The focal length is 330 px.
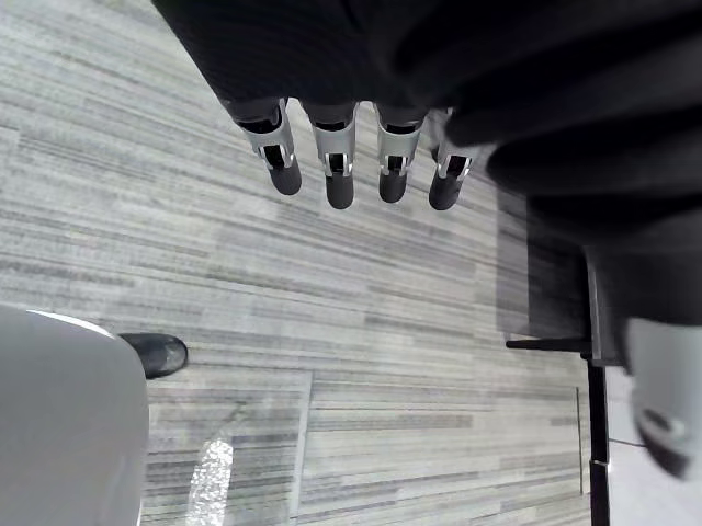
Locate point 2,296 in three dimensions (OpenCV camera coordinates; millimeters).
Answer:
(-452, 29, 412)

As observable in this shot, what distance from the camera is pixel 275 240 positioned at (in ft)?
1.987

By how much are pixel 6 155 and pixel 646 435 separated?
69.6cm

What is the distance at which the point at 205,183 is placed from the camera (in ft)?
1.834

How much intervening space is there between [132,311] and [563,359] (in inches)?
44.27

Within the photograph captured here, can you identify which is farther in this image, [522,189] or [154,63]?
[154,63]

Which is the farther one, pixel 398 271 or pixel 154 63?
pixel 398 271

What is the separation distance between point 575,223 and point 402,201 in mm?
740

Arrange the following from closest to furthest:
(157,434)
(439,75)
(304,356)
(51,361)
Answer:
(439,75), (51,361), (157,434), (304,356)

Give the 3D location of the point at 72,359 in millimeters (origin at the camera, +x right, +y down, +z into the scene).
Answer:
(-130, 39, 150)

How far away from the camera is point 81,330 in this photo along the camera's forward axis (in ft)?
0.534

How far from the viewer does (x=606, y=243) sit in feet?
0.210

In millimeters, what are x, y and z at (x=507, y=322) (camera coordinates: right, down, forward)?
(407, 137, 913)

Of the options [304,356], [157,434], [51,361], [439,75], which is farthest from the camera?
[304,356]

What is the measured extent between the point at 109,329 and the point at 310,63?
21.15 inches

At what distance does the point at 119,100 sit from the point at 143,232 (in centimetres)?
21.5

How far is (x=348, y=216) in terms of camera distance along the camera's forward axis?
2.289 ft

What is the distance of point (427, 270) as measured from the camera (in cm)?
79.2

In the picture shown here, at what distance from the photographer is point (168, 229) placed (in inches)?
20.43

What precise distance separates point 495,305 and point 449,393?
11.29 inches

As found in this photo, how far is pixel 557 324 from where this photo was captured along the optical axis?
1.045m

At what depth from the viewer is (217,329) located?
53.2cm

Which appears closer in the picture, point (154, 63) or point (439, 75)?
point (439, 75)
